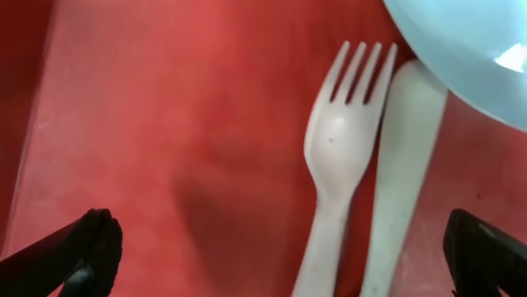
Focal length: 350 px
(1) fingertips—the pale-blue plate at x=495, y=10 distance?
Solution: 10.2 cm
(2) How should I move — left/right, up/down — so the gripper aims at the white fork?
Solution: Right 2.2 cm, then up 0.4 cm
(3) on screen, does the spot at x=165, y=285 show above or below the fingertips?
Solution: Below
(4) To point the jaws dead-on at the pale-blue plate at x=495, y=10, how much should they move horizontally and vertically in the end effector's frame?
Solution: Right 7.4 cm, then up 5.0 cm
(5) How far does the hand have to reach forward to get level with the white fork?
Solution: 3.5 cm
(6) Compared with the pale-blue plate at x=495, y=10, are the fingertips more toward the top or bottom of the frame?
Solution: Bottom
